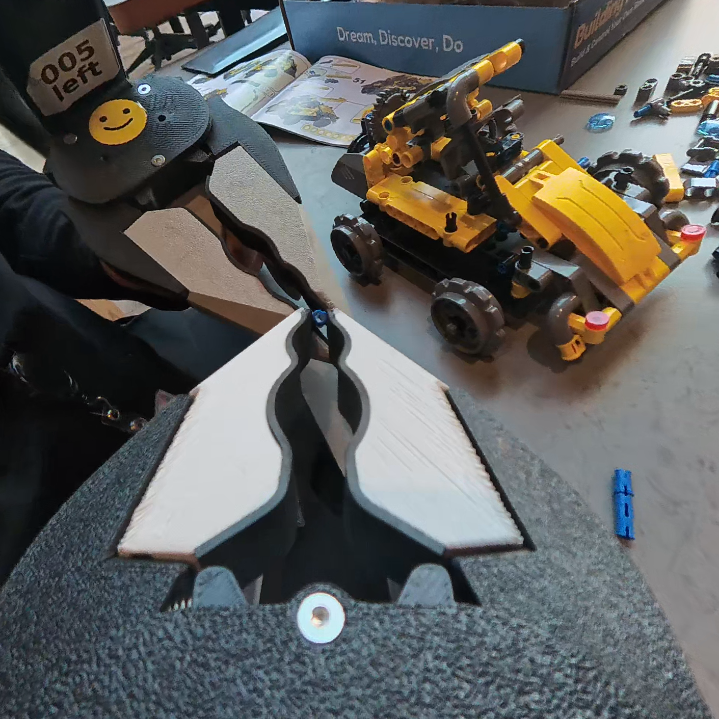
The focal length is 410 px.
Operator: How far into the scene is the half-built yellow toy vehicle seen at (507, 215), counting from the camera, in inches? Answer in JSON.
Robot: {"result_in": 7.0}
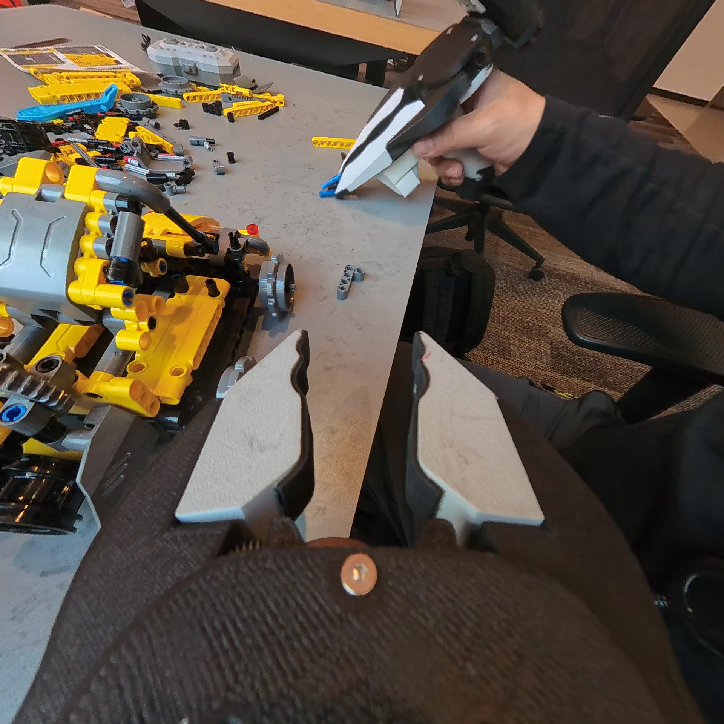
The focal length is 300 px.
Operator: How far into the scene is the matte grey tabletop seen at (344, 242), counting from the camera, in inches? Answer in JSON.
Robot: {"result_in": 10.3}
